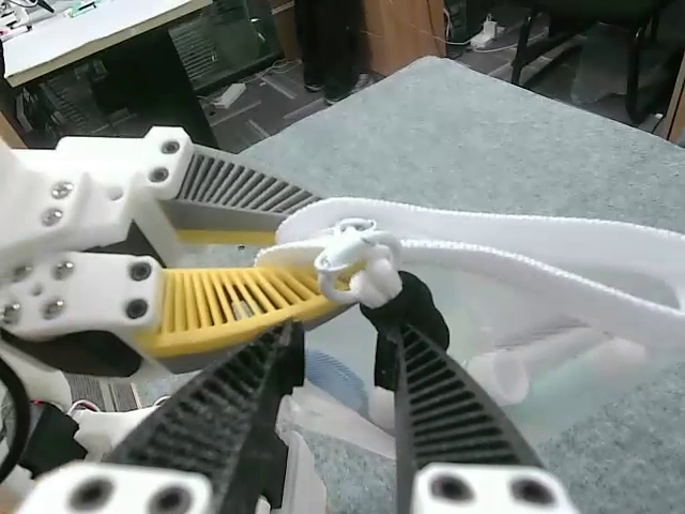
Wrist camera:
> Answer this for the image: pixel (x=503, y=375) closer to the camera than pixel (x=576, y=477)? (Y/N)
Y
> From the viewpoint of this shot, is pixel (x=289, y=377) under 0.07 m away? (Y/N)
N
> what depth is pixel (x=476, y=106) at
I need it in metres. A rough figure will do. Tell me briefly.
Depth: 0.63 m.
